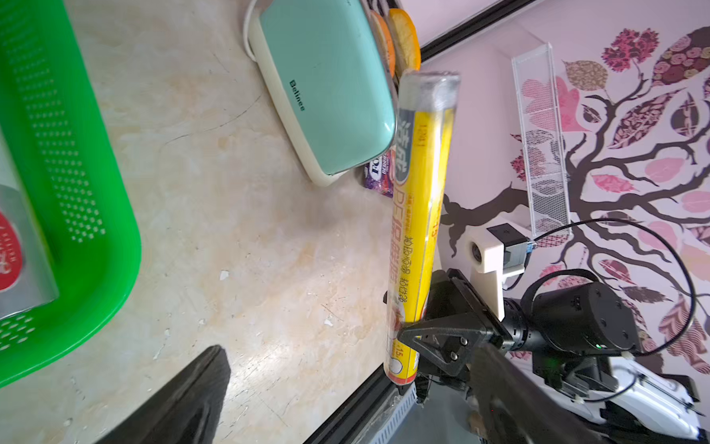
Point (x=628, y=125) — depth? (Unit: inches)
24.8 in
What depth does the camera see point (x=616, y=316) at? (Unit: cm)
27.3 cm
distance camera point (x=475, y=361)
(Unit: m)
0.096 m
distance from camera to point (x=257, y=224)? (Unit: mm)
387 mm
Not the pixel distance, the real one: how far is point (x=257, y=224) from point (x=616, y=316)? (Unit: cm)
42.2 cm
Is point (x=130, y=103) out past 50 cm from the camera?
no
